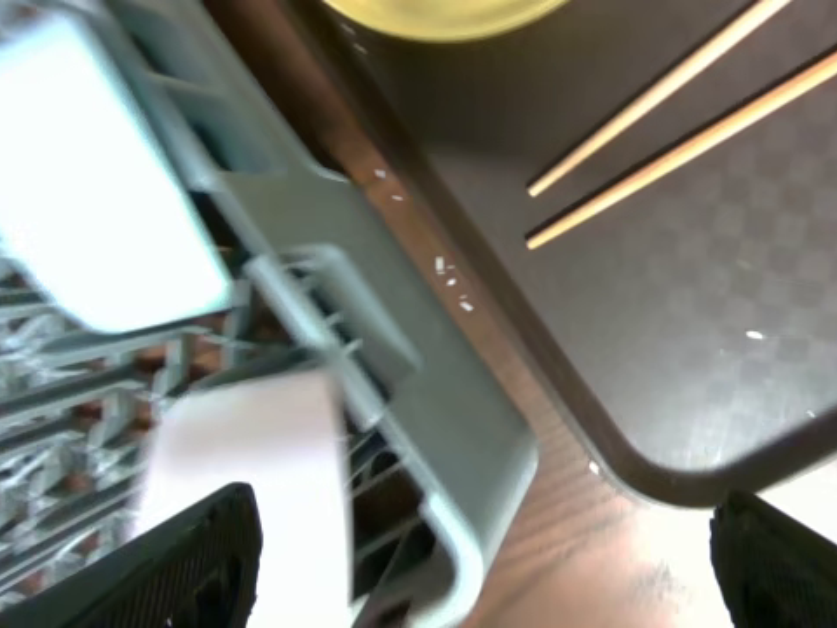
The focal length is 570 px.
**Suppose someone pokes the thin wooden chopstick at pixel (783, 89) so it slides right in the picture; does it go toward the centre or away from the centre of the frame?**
away from the centre

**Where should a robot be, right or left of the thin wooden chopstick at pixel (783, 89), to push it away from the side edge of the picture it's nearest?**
right

